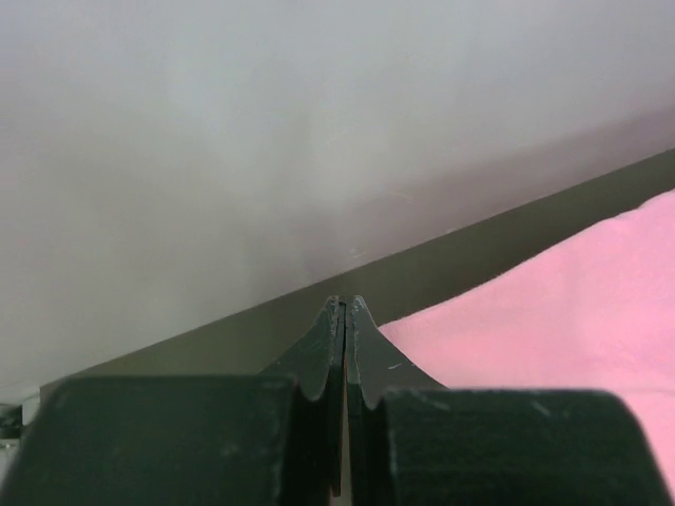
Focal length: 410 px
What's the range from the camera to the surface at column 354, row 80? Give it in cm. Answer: 18.6cm.
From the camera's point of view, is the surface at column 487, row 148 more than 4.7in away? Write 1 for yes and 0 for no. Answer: 1
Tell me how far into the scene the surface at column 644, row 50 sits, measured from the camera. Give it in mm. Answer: 239mm.
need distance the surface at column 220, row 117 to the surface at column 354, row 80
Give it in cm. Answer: 6.2cm.
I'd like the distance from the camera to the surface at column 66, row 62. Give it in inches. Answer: 5.4in.
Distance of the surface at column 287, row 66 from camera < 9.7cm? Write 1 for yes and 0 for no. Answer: 0
